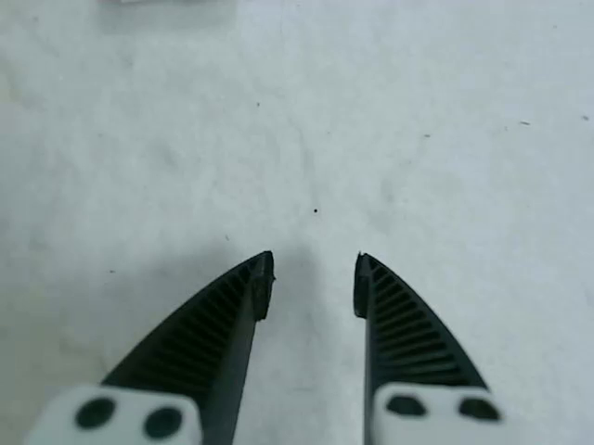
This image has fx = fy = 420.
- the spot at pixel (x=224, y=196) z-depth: 0.171 m
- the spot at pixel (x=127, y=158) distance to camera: 0.168 m
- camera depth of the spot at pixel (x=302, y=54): 0.187 m
